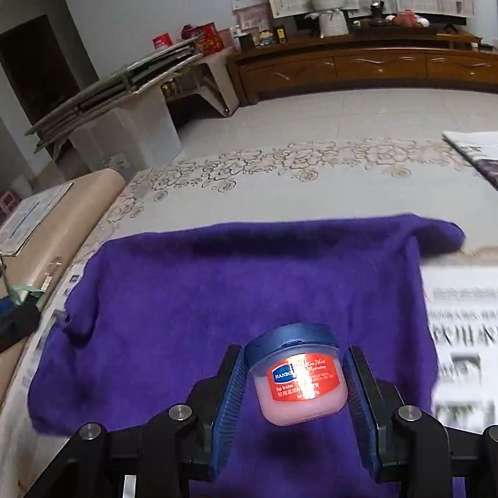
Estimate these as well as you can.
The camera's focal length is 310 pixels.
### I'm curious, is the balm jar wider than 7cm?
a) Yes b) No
b

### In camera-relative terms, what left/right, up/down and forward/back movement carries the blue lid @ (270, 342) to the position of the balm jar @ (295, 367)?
0.9cm right, then 0.8cm down, then 0.5cm back

